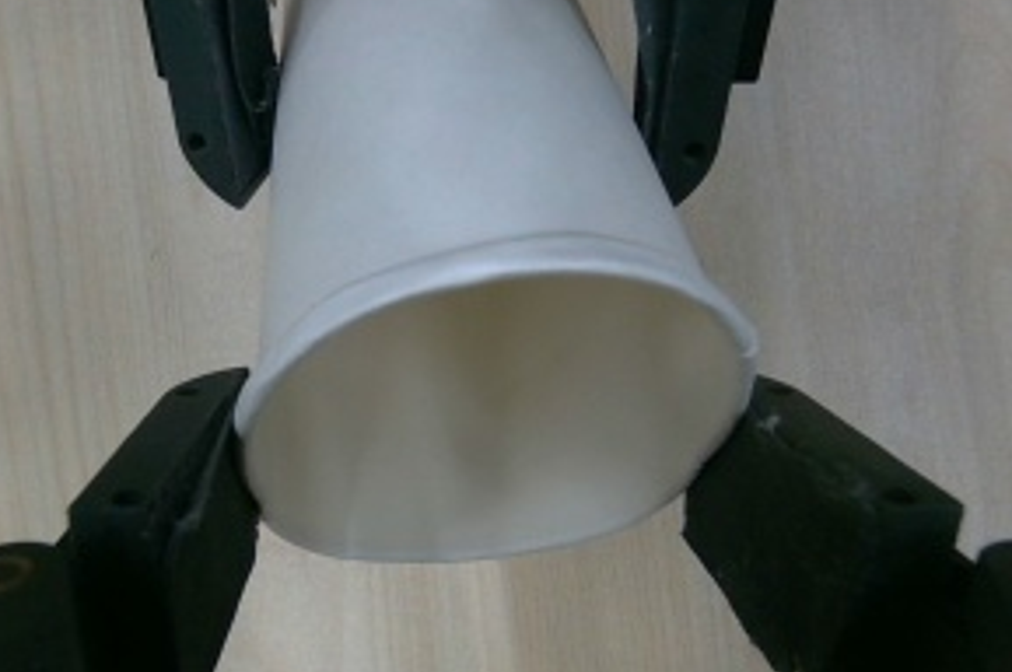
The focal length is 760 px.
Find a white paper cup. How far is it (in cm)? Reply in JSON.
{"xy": [569, 393], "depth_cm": 8.4}
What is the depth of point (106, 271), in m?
0.210
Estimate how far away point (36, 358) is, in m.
0.212
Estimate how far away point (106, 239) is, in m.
0.210
